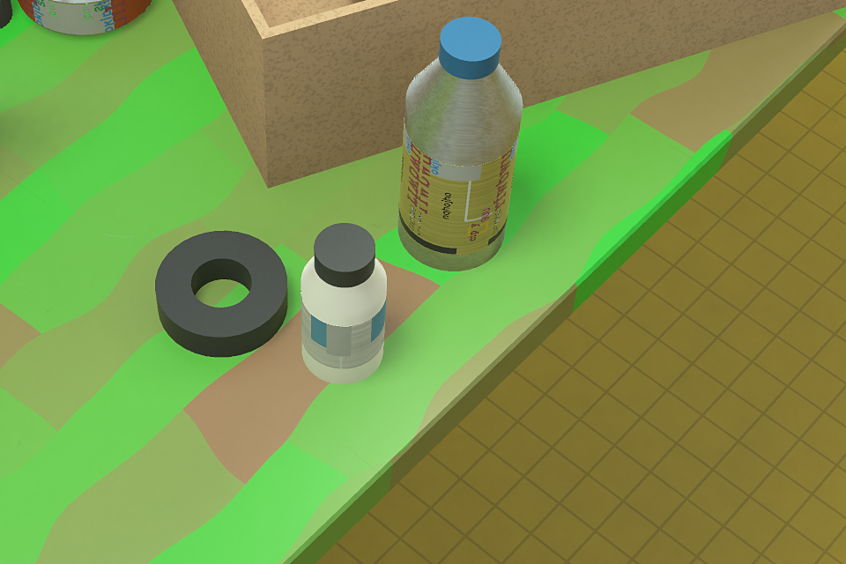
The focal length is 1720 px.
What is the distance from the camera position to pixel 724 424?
1.845 metres

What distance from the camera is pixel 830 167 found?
81.34 inches

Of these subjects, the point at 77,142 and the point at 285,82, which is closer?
the point at 285,82

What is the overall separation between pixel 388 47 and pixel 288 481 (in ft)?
0.782

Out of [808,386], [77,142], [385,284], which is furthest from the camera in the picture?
[808,386]

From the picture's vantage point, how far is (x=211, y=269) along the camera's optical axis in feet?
3.022

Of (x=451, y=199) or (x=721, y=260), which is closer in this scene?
(x=451, y=199)

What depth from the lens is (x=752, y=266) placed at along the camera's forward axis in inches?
77.64

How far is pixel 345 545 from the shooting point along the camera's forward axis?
1737 mm

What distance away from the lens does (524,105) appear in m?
1.013

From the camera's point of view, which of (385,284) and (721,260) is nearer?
(385,284)

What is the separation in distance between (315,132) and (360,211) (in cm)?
5.1

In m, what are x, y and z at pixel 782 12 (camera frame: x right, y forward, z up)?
(0.221, 1.054, 0.165)

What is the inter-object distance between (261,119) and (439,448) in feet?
3.027

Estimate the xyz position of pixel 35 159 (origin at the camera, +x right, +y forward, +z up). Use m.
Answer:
(-0.219, 0.973, 0.069)

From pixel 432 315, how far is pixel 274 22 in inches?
9.13

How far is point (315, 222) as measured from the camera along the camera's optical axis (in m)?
0.957

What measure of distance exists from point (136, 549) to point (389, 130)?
0.285 m

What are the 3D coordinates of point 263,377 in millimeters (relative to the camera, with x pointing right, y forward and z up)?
(-83, 895, -50)

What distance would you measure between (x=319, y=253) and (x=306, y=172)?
0.150 meters

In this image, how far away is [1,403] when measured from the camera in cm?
87.8

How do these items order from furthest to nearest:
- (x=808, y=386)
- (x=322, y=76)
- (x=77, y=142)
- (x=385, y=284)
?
1. (x=808, y=386)
2. (x=77, y=142)
3. (x=322, y=76)
4. (x=385, y=284)

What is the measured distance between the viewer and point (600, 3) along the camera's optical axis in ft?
3.180
